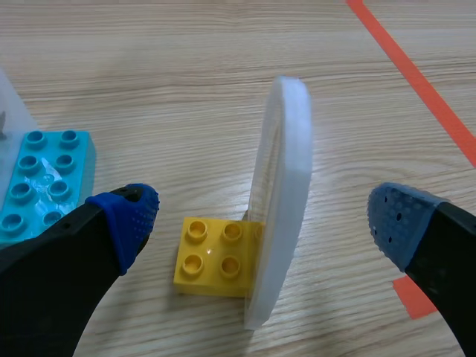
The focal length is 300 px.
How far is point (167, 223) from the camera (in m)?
0.157
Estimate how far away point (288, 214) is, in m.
0.063
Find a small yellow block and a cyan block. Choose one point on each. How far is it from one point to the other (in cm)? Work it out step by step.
Small yellow block: pixel (217, 249), depth ~ 13.2 cm
Cyan block: pixel (52, 181), depth ~ 14.2 cm
Gap across the image ~ 8.7 cm
Depth gap = 14.2 - 13.2 = 1.0 cm
Straight-line distance = sqrt(gap across the image**2 + depth gap**2) = sqrt(8.7**2 + 1.0**2) = 8.8 cm
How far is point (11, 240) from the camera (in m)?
0.126
